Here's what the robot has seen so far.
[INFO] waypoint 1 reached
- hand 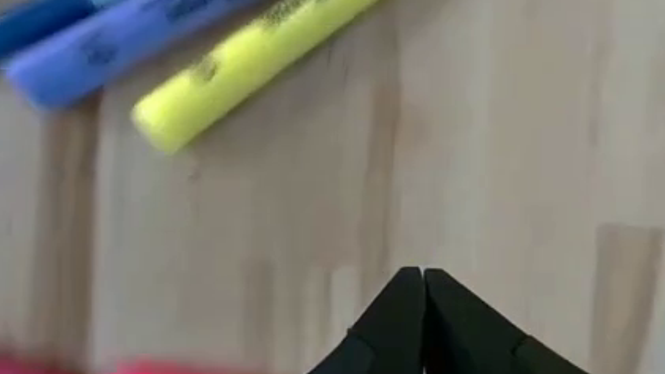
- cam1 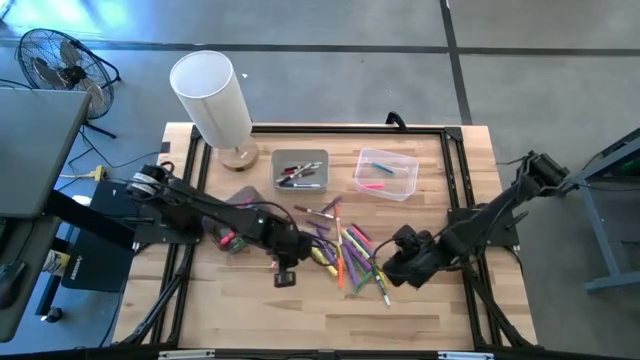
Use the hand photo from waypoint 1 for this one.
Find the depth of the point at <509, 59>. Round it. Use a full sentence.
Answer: Relative to the camera, the point at <509, 59> sits at a depth of 0.19 metres.
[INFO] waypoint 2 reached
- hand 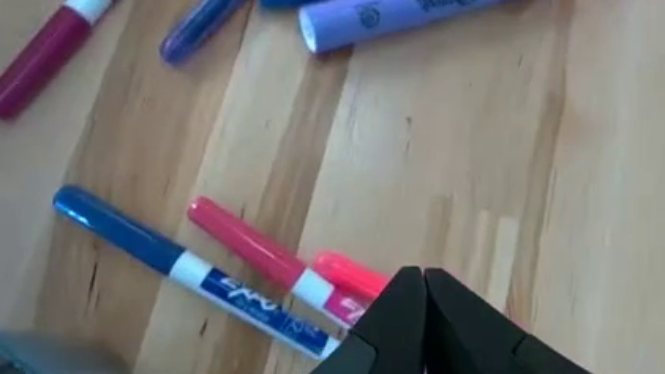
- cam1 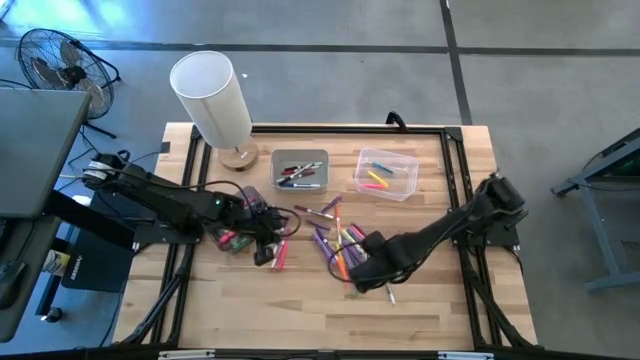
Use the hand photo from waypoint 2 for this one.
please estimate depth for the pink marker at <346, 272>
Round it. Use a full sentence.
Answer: The distance between the lens and the pink marker at <346, 272> is 0.19 metres.
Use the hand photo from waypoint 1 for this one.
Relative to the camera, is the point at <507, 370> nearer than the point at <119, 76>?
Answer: Yes
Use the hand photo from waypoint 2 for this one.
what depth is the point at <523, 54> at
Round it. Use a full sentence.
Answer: The z-distance from the camera to the point at <523, 54> is 0.23 metres.
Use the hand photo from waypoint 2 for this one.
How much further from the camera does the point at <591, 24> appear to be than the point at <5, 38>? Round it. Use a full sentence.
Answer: How much farther the point at <591, 24> is than the point at <5, 38> from the camera: 0.03 metres.
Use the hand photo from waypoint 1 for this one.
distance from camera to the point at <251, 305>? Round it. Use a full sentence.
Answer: The estimated depth of the point at <251, 305> from the camera is 0.18 metres.
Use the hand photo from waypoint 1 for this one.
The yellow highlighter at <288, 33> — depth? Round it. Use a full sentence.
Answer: The camera is separated from the yellow highlighter at <288, 33> by 0.17 metres.
